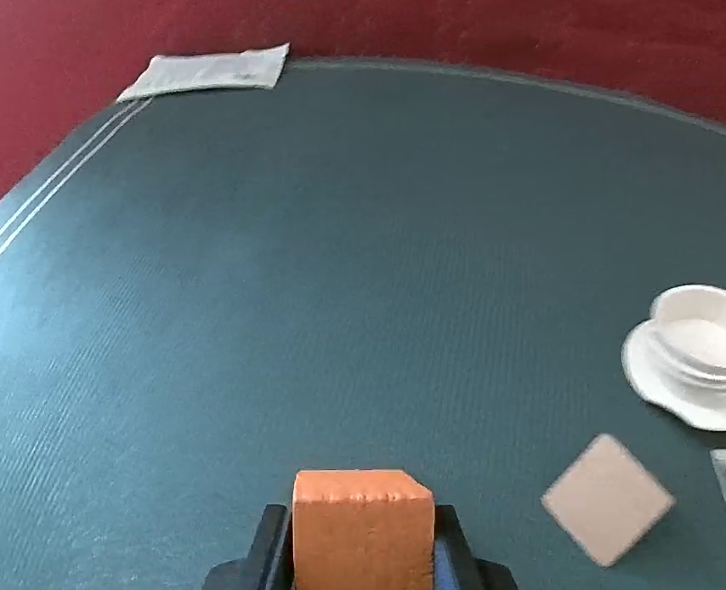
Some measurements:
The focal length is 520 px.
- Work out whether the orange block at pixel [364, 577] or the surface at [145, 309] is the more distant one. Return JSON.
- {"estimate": "surface at [145, 309]"}
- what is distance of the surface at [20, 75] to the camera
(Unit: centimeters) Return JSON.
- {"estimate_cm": 50.0}
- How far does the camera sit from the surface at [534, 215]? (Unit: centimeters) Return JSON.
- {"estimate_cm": 26.6}
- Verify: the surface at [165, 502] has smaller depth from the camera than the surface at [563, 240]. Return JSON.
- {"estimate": true}
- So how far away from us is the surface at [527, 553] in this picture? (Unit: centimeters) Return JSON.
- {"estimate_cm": 12.8}
